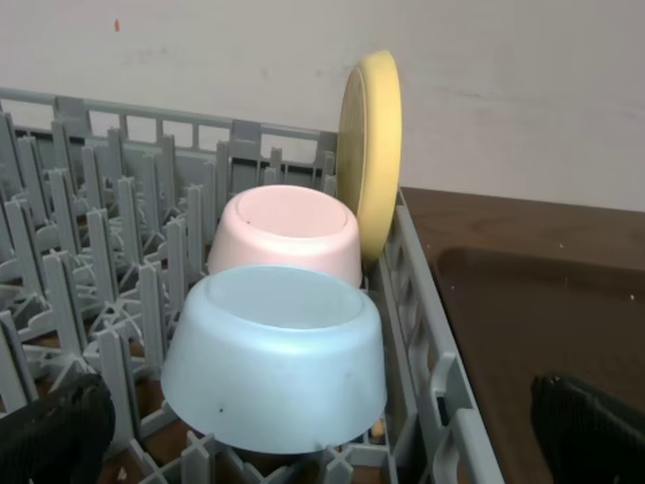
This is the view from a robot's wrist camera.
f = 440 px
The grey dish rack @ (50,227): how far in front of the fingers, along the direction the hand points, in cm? around 27.3 centimetres
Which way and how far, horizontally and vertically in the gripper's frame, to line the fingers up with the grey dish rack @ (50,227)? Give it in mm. left by 233 millimetres, then down by 82 millimetres
